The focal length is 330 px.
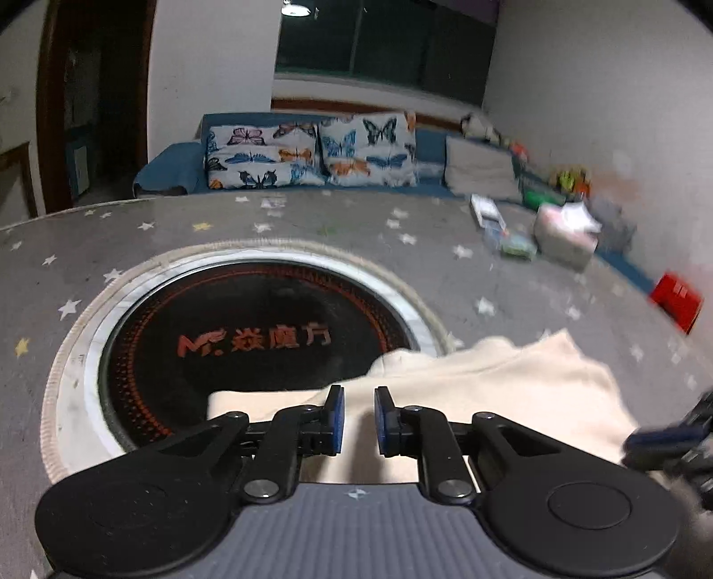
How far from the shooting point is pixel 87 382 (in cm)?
16.5

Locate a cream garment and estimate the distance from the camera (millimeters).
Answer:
[490, 387], 192 millimeters

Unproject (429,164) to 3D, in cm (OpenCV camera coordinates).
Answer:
(48.2, -101.2, 205.3)

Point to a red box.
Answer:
(678, 300)

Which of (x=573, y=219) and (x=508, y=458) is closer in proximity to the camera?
(x=508, y=458)

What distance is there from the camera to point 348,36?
2.020m

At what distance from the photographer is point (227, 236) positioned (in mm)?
347

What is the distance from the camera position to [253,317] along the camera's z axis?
251 mm

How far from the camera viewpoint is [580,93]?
5.400 ft

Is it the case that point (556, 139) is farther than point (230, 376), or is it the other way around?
point (556, 139)

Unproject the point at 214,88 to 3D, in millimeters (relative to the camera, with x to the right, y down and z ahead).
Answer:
(-852, -1326, 1482)

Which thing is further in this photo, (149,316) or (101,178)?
(101,178)

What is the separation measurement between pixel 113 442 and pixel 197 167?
1.535 metres

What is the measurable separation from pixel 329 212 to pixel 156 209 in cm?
25.4

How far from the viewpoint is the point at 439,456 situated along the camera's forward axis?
2.95 inches

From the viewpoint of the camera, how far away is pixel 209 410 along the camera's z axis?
165 mm

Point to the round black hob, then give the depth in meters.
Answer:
[250, 339], 0.230 meters

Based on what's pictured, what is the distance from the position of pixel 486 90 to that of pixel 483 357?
137.49 inches

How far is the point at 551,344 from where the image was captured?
0.248 meters

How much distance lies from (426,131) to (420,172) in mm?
297
